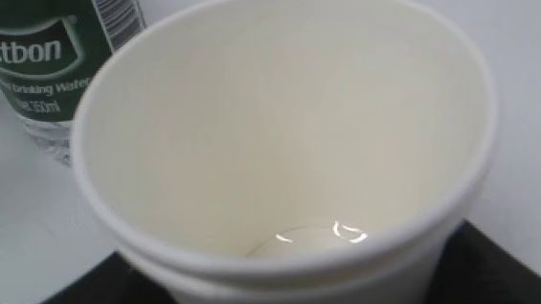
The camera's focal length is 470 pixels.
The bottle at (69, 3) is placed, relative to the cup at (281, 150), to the left in this shot.
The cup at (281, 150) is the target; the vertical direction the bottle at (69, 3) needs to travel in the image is down.
